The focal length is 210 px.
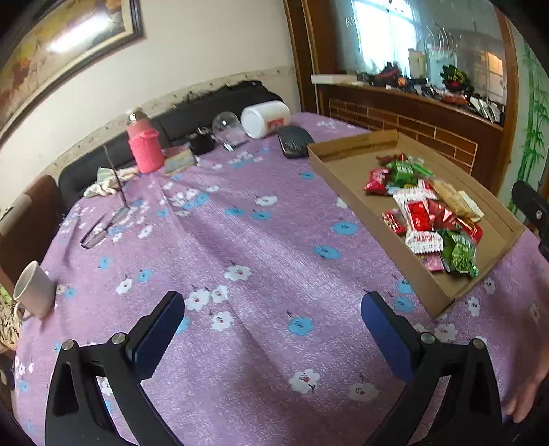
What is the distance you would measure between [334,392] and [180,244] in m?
0.225

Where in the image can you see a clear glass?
(228,125)

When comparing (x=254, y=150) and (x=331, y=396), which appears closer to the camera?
(x=331, y=396)

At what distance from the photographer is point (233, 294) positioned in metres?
0.184

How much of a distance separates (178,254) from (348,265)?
0.614ft

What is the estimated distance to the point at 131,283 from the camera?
0.678 feet

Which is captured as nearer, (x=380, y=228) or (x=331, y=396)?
(x=331, y=396)

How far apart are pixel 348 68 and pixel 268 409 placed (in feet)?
5.508

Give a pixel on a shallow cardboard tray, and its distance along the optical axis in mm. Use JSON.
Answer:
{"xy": [347, 173], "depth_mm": 306}

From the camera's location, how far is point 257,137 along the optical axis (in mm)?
494

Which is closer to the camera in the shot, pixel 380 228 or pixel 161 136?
pixel 380 228

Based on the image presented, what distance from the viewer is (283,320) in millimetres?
158

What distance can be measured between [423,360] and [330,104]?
146.3cm

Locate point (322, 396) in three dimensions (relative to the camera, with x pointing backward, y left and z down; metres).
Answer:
(-0.108, -0.034, 0.112)

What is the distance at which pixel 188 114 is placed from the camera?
1.211m

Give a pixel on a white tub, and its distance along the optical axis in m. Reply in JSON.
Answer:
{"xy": [266, 118], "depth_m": 0.453}

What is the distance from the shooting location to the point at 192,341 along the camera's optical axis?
0.152 metres

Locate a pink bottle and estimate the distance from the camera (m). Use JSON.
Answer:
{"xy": [144, 144], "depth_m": 0.431}

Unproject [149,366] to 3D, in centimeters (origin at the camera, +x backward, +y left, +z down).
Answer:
(-6.0, 4.9, 5.4)

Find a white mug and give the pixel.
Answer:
(34,290)

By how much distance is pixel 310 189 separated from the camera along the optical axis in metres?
0.290

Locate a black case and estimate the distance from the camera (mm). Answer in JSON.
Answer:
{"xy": [295, 141], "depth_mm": 365}

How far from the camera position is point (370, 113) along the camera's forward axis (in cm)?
89.9
